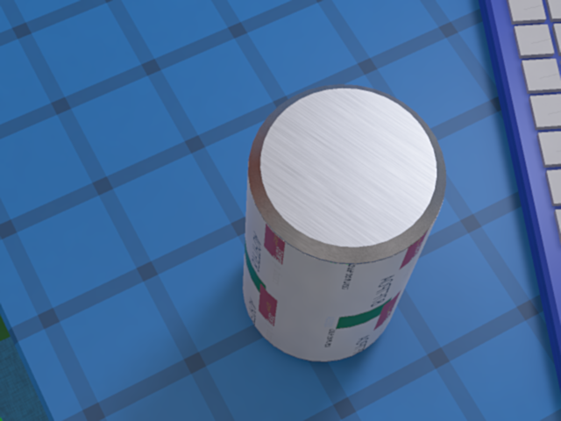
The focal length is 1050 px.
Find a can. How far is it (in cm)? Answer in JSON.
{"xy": [337, 217], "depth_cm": 33.7}
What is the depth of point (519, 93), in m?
0.486
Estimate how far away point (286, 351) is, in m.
0.437
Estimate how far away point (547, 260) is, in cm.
45.2
